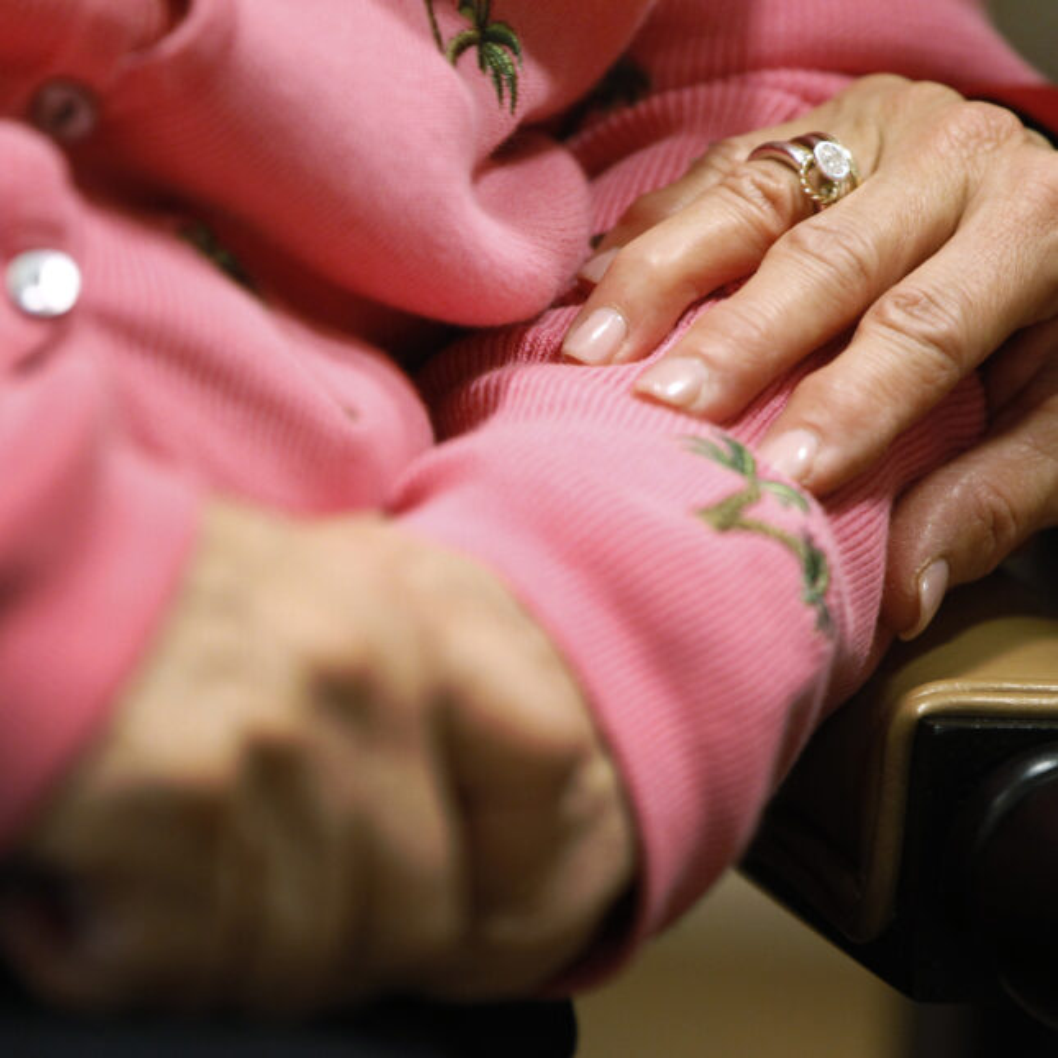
Looking at pixel [207, 529] and the diamond ring, what sits nearer the lens is pixel [207, 529].
Pixel [510, 48] has a depth from the camera of 0.350 metres.
Going straight from the diamond ring at pixel [814, 164] to pixel [343, 291] covers 0.103 metres.
Relative to the camera, pixel [343, 291] sits at a depth of 0.320 metres.
The depth at pixel [916, 271] is 0.357 metres.
